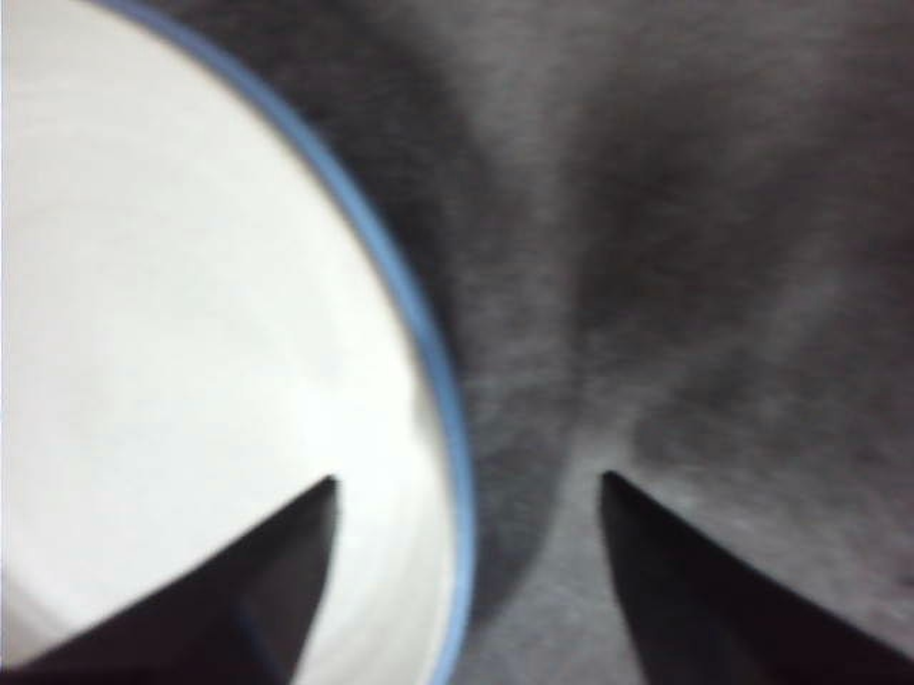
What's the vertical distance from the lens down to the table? 12.1 cm
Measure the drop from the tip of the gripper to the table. 2.1 cm
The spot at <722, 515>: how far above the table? 0.0 cm
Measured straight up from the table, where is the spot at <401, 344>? 1.5 cm
